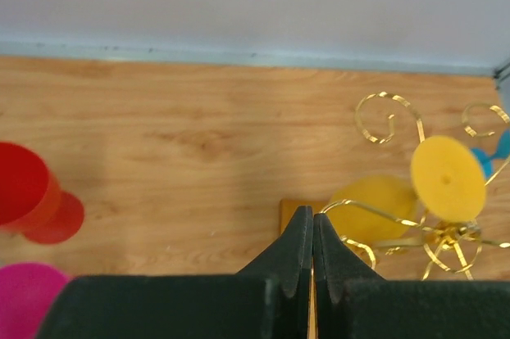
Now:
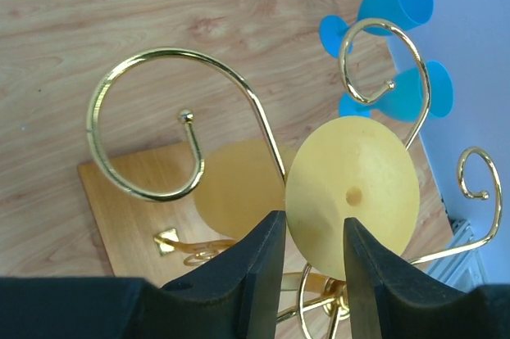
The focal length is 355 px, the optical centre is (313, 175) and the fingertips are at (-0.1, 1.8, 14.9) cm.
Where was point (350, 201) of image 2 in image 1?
[443, 181]
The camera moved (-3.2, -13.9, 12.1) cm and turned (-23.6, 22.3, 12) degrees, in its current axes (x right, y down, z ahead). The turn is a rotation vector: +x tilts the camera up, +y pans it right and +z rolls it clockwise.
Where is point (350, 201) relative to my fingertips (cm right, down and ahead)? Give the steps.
In image 1: (443, 181)
Lens distortion: small
Corrected for the turn = (443, 181) rotated by (23.6, -22.3, -12) degrees = (286, 16)
Disparity in y = 16 - 201 = -185 px
Pixels from centre = 16 - 175 = -159 px
Depth = (focal length * move down - pixels from centre * move ahead) / disparity = (355 * (-13.9) - (-159) * 12.1) / (-185) = (-4934.5 - (-1923.9)) / (-185) = -3010.6 / (-185) = 16.3 cm
Right of the camera = (x - centre x) * depth / focal length = (350 - 313) * 16.3 / 355 = 1.7 cm
Down from the camera = (y - centre y) * depth / focal length = (201 - 175) * 16.3 / 355 = 1.2 cm
From the fingertips = (right, down, depth) - fingertips = (1.7, 1.2, 16.3) - (-0.1, 1.8, 14.9) = (1.8, -0.6, 1.4) cm
Between the fingers? maybe
